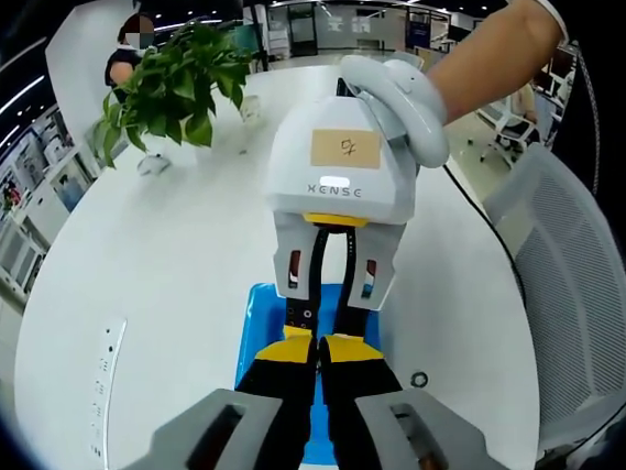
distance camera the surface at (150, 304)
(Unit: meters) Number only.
0.268
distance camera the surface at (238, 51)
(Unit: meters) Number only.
0.376
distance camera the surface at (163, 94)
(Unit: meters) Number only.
0.300
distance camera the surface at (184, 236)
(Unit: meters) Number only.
0.349
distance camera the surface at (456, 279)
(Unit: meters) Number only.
0.257
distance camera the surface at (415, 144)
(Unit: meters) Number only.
0.082
